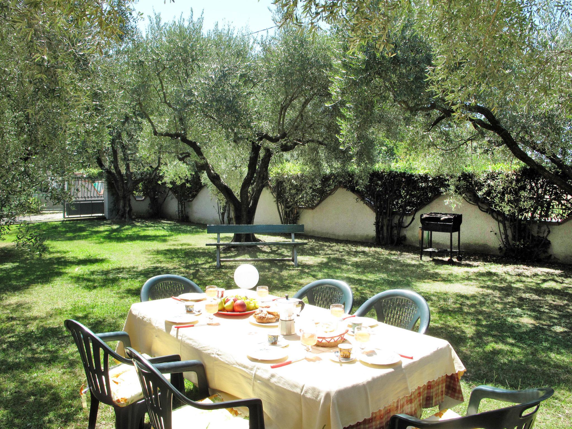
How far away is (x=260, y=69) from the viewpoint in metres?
9.32

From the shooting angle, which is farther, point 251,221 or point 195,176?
point 195,176

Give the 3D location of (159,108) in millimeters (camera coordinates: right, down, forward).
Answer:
(-3165, -2661, 10438)

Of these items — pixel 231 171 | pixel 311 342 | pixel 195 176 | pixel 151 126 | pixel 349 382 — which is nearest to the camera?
pixel 349 382

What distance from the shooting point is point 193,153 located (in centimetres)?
1172

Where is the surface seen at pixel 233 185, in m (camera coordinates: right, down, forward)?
(-1.70, -0.95, 13.49)

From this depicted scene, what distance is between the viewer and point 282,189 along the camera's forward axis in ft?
48.2

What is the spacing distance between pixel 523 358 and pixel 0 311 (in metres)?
6.52

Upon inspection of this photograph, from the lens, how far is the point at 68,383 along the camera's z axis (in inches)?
143

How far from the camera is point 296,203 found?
47.5 ft

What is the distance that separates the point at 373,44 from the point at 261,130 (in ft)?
14.6

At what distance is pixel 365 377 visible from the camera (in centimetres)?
207

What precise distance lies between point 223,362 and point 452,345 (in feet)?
9.71

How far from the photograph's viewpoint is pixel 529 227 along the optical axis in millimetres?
9109

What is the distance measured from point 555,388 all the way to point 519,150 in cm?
446

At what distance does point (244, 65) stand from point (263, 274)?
14.5ft

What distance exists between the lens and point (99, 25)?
10.0ft

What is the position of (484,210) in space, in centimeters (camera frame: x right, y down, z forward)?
(465, -10, 979)

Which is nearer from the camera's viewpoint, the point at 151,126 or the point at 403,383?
the point at 403,383

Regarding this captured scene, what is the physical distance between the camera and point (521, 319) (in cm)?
540

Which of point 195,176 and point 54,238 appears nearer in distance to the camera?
point 54,238

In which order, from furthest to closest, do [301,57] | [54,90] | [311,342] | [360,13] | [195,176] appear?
[195,176] → [301,57] → [54,90] → [360,13] → [311,342]

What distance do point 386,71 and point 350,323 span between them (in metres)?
4.23
